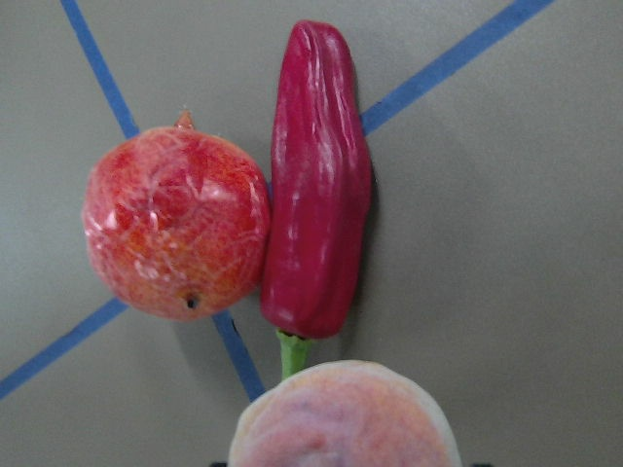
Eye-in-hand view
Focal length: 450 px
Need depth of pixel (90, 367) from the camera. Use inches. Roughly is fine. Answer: From the viewpoint of this photo, pixel (90, 367) is 10 inches away.
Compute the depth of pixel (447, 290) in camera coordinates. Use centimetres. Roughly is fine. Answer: The depth of pixel (447, 290) is 19 centimetres.
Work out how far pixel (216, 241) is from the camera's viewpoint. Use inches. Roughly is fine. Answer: Pixel (216, 241) sits 6 inches from the camera.
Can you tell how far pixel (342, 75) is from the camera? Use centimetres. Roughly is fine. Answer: From where the picture was taken, pixel (342, 75) is about 19 centimetres away.
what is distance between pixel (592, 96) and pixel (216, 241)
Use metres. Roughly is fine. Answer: The distance from pixel (592, 96) to pixel (216, 241) is 0.15 metres.
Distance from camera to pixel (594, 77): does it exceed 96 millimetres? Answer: yes
